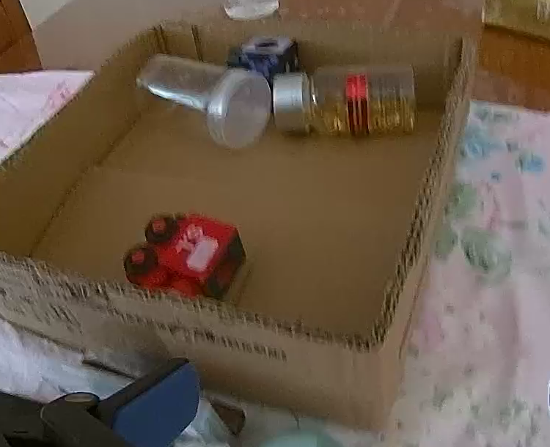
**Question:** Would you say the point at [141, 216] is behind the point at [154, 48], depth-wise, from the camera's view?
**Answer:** Nope

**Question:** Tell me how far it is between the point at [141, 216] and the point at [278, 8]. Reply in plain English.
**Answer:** 33.6 centimeters or so.

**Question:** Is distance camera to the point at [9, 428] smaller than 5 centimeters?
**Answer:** Nope

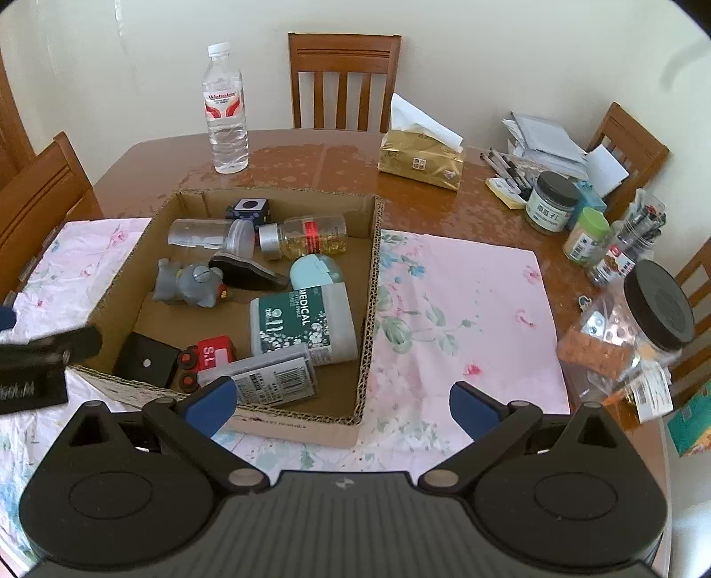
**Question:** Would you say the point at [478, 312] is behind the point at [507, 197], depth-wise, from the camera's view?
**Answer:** Nope

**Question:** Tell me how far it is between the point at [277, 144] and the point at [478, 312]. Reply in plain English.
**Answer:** 46.9 centimeters or so.

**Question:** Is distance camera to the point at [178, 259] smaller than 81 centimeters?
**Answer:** Yep

